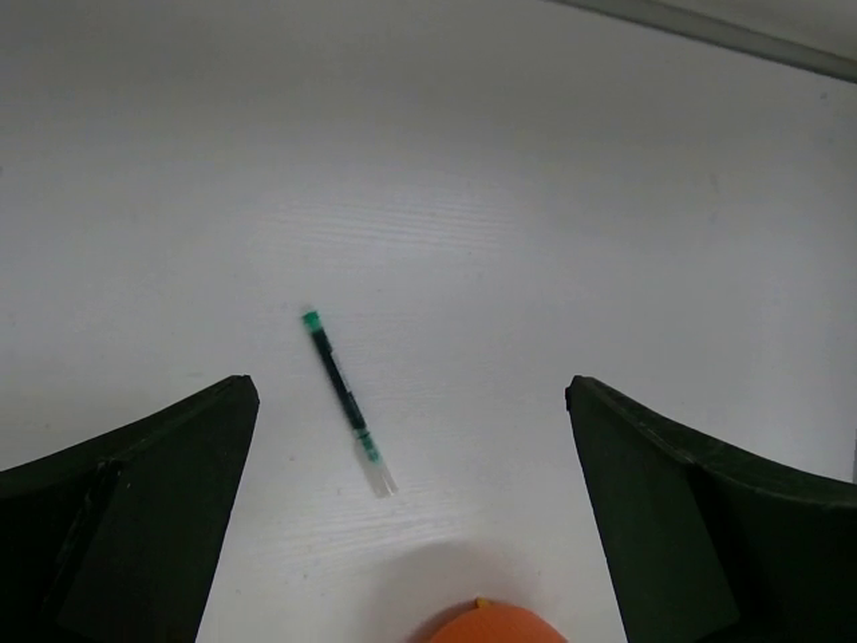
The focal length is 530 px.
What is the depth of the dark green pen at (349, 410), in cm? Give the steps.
True span ≈ 14.3 cm
Endpoints: (306, 314), (388, 495)
Span in pixels = √((388 - 306)² + (495 - 314)²) = 199 px
Distance from the camera = focal length · true span / span in pixels = 530 · 14.3 / 199 = 38.1 cm
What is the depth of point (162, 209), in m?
0.30
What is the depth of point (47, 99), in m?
0.28
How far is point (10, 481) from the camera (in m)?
0.08
